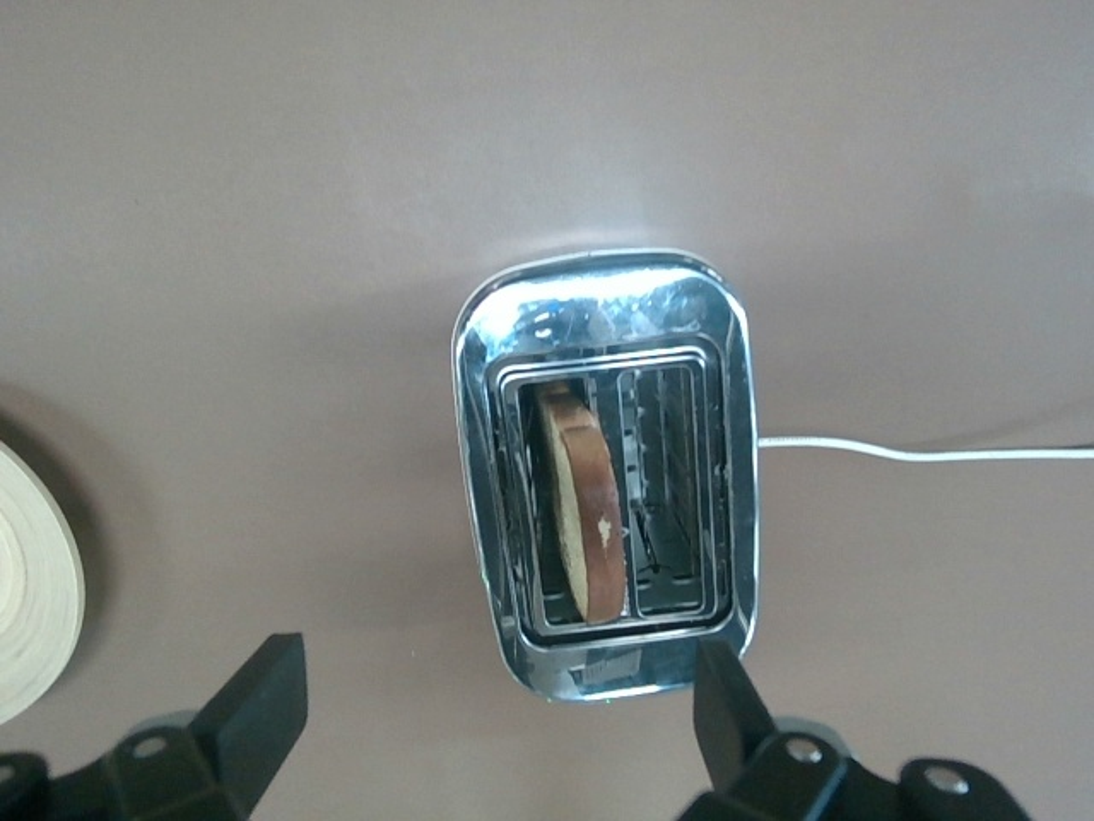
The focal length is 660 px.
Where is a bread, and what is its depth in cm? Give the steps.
Pixel: (582, 503)
Edge pixels: (570, 392), (602, 621)
Size in pixels = √((602 - 570)² + (621 - 392)²) = 231 px
Real size ≈ 11.5 cm
Depth = focal length × real size / size in pixels = 660 × 11.5 / 231 = 32.9 cm
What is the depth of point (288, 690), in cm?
14.1
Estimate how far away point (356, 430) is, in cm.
52.8
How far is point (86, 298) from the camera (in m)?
0.500
